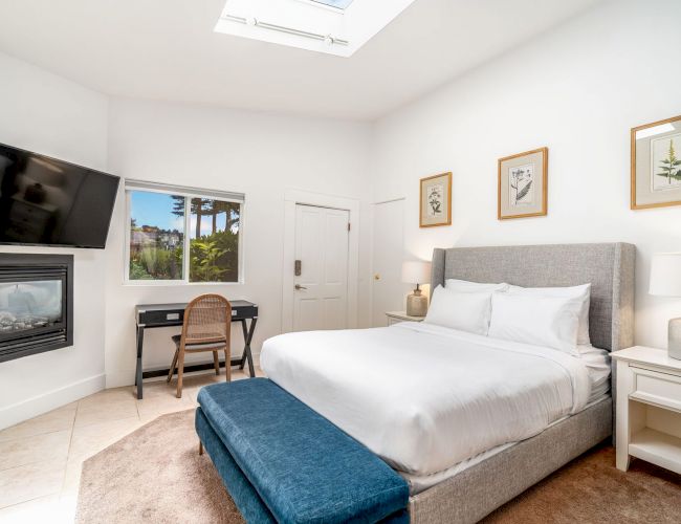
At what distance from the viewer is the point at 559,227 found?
9.79ft

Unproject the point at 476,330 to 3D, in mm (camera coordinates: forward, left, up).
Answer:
(2865, -1033, -523)

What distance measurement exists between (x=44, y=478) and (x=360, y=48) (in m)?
3.57

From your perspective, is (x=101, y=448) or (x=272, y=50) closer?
(x=101, y=448)

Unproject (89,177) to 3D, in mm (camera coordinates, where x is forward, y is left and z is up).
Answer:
(3090, 2061, 693)

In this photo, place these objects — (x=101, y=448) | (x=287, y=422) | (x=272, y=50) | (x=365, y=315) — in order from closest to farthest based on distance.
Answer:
(x=287, y=422) < (x=101, y=448) < (x=272, y=50) < (x=365, y=315)

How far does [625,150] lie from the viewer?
2.62m

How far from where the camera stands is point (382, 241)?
479cm

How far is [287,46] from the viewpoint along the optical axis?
2.93m

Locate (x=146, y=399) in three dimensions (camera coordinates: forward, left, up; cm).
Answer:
(323, 167, -118)

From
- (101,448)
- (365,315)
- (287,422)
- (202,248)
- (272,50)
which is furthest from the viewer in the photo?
(365,315)

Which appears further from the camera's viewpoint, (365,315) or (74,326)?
(365,315)

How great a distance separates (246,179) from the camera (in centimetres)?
421

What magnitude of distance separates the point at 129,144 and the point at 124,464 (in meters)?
2.80

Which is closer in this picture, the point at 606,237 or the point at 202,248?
the point at 606,237

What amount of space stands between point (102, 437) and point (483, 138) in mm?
3922

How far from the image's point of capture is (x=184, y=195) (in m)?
3.92

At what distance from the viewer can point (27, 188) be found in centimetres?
268

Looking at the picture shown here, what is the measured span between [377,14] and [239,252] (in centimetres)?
267

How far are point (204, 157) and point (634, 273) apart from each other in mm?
3891

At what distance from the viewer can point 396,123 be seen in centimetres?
459

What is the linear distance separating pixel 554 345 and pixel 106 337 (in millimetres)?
3709

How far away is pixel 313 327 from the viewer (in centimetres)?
465
